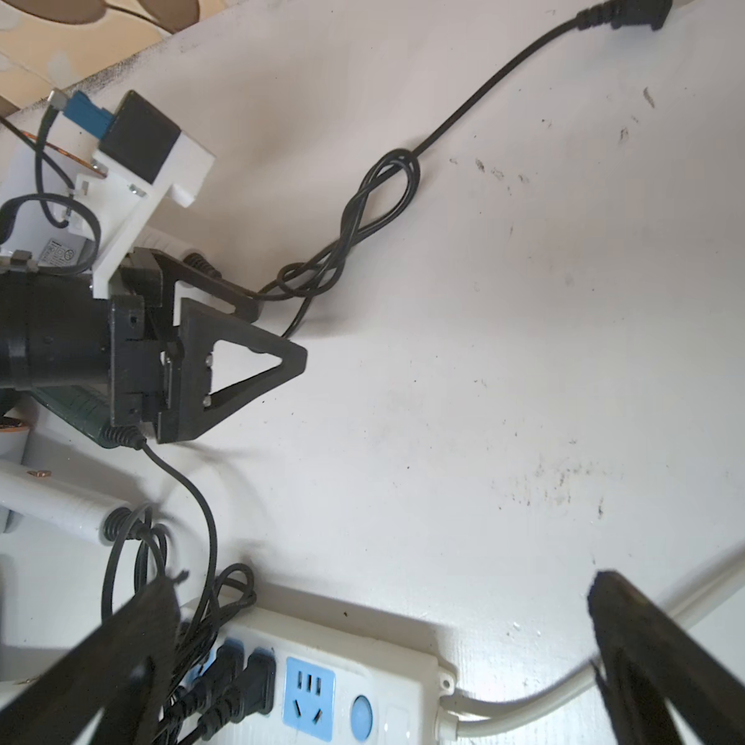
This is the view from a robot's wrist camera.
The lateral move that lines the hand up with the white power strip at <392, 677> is 0.008 meters right.
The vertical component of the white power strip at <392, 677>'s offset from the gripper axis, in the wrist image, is 0.148 meters down.
